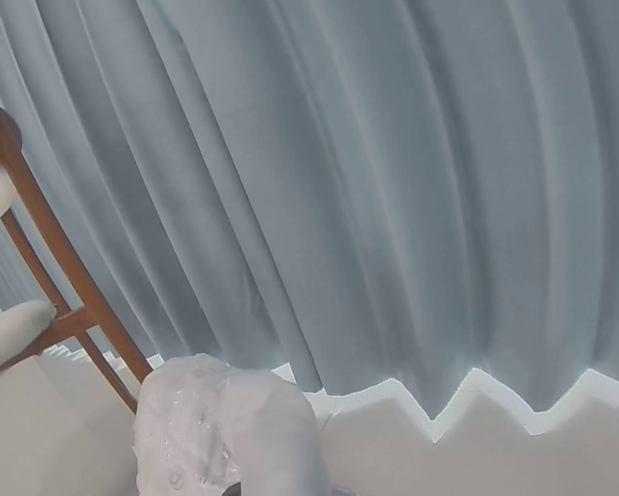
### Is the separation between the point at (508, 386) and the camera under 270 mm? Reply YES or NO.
NO

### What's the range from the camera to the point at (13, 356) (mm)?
I'd estimate 262 mm.

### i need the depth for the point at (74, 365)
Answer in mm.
Somewhere near 1294 mm.

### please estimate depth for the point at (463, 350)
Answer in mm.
The camera is 499 mm from the point at (463, 350).

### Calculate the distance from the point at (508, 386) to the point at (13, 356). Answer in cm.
72 cm

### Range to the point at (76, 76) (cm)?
Close to 56 cm.

